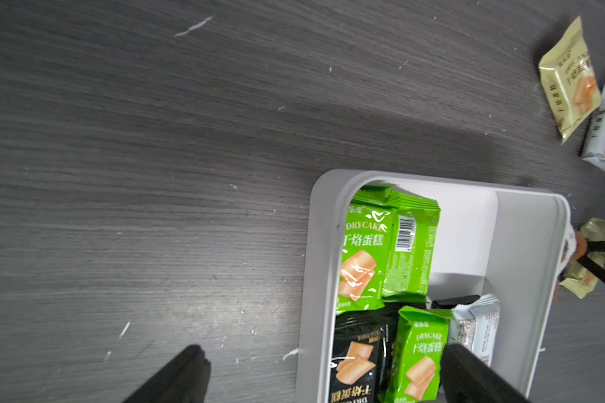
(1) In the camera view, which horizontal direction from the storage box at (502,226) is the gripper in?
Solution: left
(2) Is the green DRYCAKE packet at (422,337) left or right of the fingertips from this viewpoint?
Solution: right
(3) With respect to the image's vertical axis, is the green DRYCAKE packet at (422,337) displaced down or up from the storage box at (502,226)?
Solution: down
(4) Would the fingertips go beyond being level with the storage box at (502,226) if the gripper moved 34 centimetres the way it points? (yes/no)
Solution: yes
